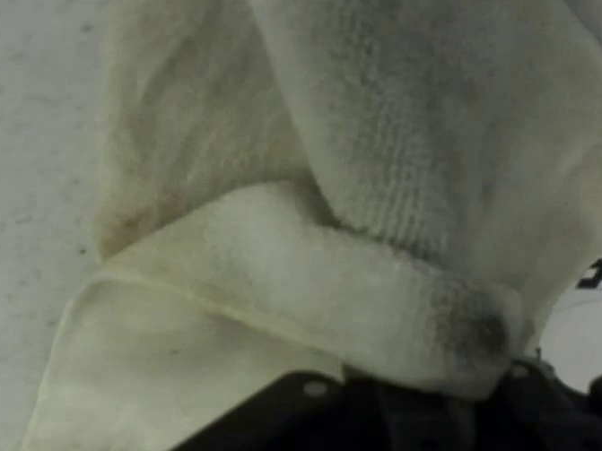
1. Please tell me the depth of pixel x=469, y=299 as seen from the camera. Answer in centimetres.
Its depth is about 13.3 centimetres.
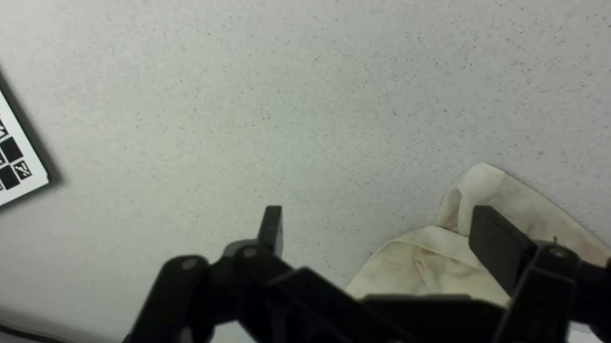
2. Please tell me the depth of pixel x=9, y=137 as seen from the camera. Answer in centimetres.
Its depth is about 47.2 centimetres.
